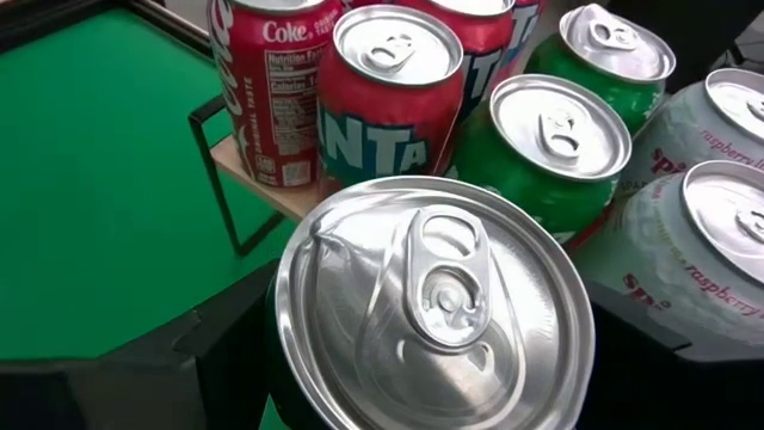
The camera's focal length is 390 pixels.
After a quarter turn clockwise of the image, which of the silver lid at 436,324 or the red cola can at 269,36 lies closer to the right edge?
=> The red cola can.
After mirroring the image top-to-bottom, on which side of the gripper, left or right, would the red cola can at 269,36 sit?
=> Left.
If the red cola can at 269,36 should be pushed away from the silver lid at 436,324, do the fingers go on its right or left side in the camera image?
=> Right.
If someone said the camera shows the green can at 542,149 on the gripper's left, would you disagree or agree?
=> Disagree.
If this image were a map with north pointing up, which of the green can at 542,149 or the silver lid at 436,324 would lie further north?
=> The green can.
